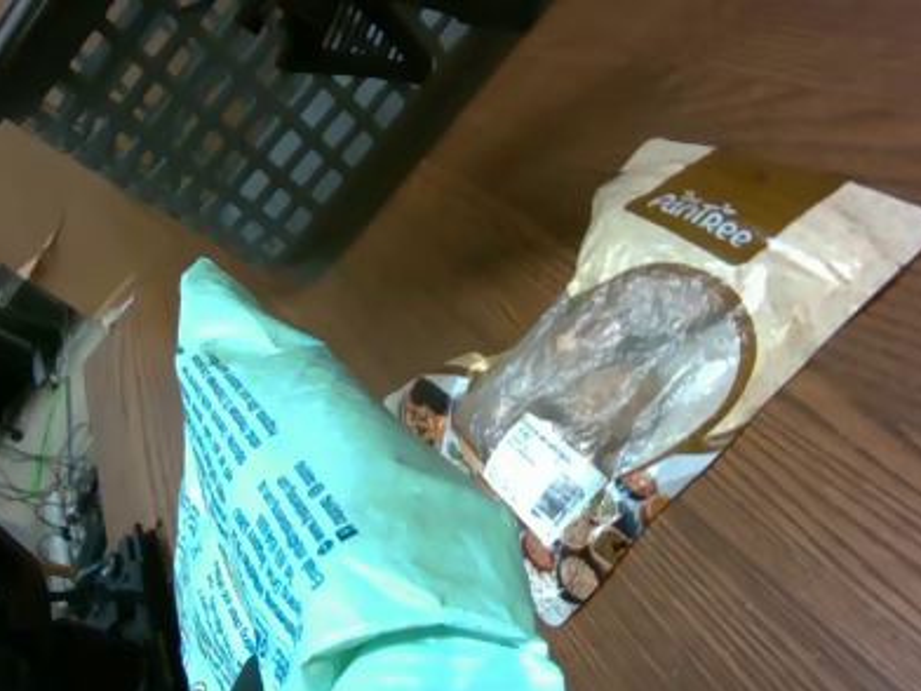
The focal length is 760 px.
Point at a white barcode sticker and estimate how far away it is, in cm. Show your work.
Pixel: (543, 478)
Endpoints: (503, 440), (576, 513)
Apparent span = √((576 - 503)² + (513 - 440)²) = 103 px
Actual span ≈ 4.8 cm
Depth = focal length × actual span / apparent span = 760 × 4.8 / 103 = 35.4 cm
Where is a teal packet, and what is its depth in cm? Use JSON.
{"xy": [351, 574], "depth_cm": 7.9}
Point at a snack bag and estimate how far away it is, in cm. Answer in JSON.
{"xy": [741, 247], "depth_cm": 32.6}
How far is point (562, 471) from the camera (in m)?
0.340
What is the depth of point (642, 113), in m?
0.461
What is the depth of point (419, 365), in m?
0.493
